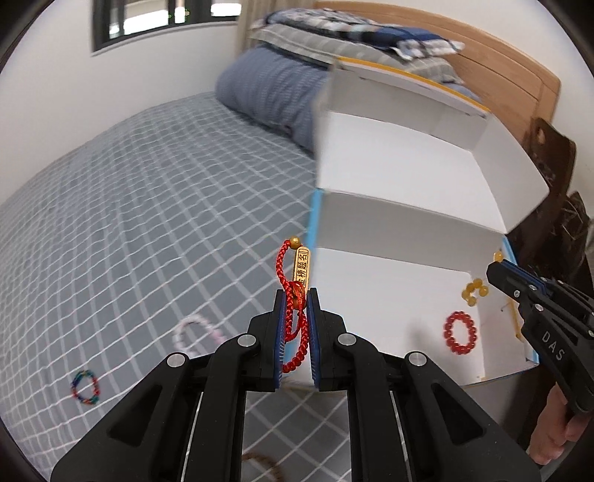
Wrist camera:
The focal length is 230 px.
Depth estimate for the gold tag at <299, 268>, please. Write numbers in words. Five inches
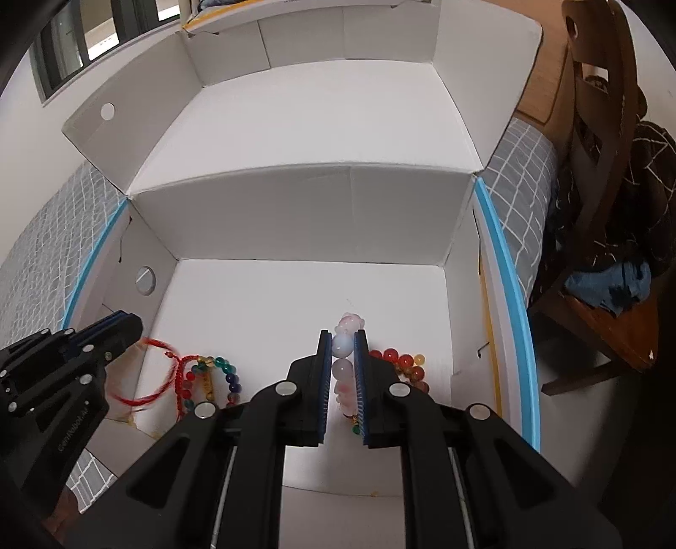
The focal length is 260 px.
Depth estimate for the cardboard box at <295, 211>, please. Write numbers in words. Eight inches
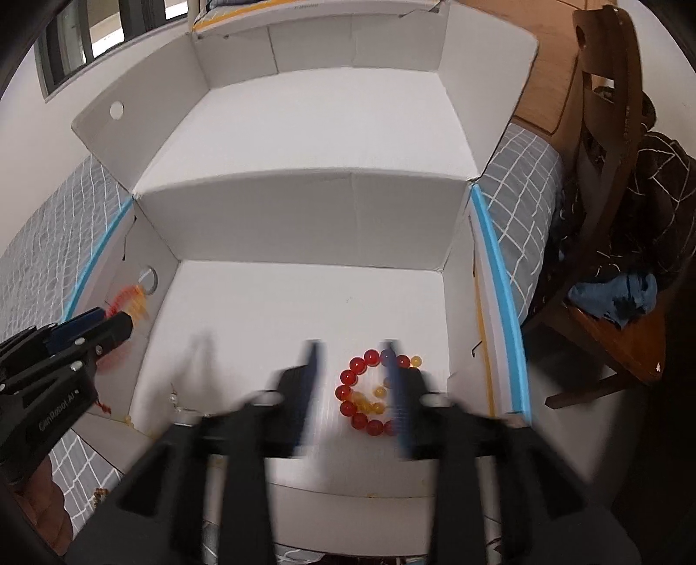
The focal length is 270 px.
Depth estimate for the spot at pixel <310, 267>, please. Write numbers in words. Eleven inches
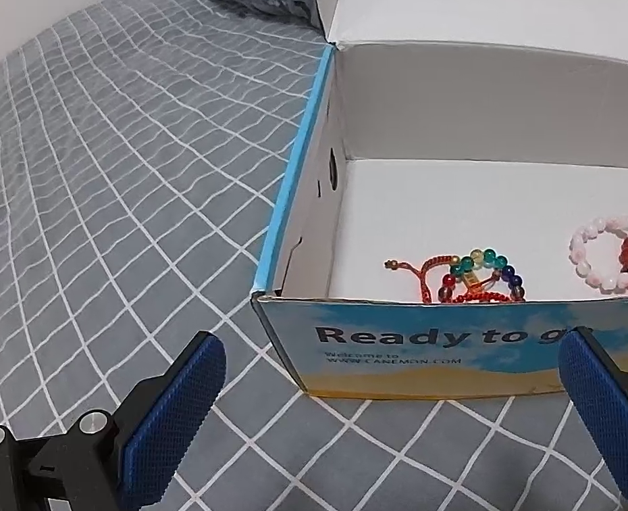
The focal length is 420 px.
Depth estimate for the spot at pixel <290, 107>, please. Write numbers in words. Nineteen inches
